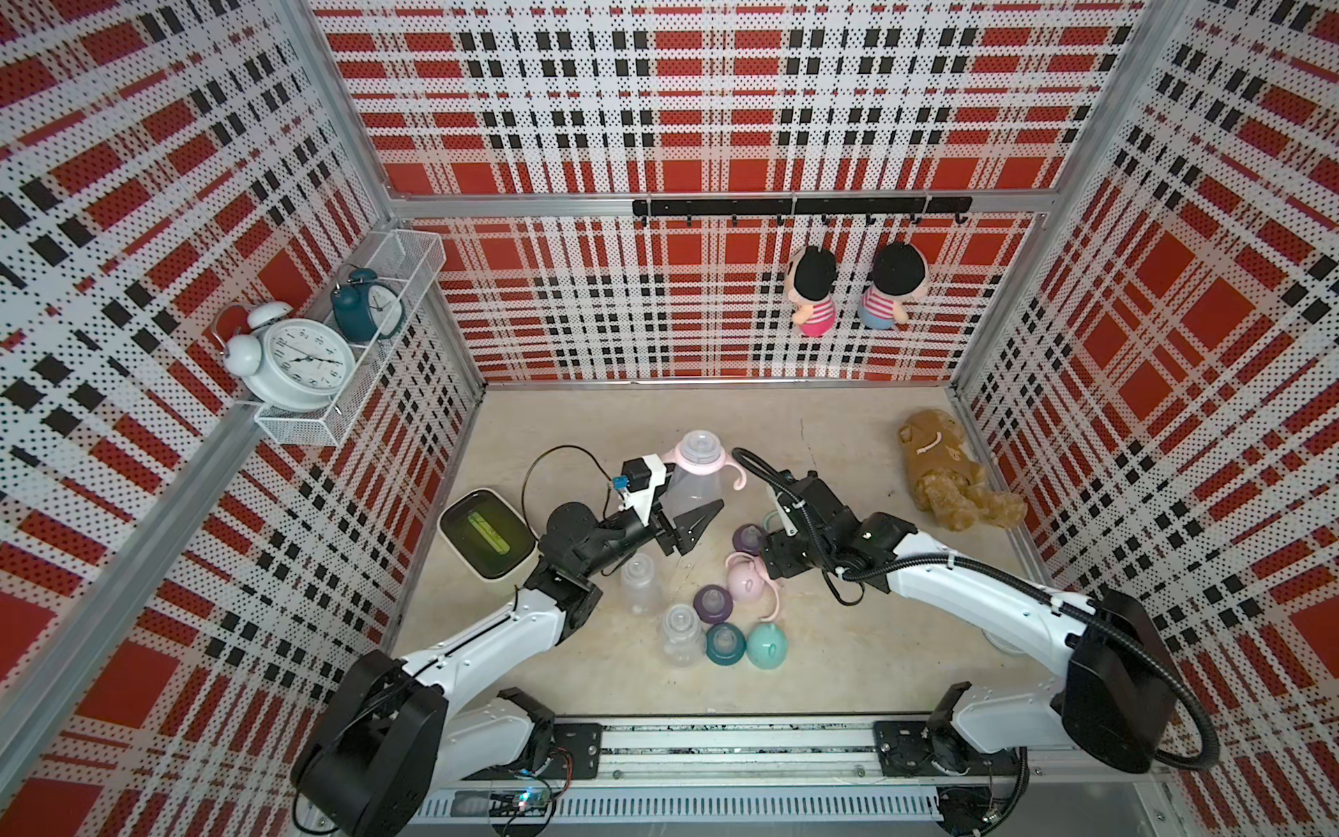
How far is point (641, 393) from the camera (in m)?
1.240
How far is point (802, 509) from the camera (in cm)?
63.1
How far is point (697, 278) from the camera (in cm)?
107.5
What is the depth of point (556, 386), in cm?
128.8
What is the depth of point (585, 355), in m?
1.241
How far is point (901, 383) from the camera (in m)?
1.277
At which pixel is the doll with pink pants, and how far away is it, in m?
(810, 280), 0.965 m
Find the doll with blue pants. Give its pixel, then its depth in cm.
(899, 270), 93.7 cm
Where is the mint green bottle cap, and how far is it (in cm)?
(767, 646), 80.7 cm
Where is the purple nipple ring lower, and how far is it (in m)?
(713, 602), 0.875 m
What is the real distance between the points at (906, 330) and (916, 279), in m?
0.267
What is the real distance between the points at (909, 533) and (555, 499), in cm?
70.2
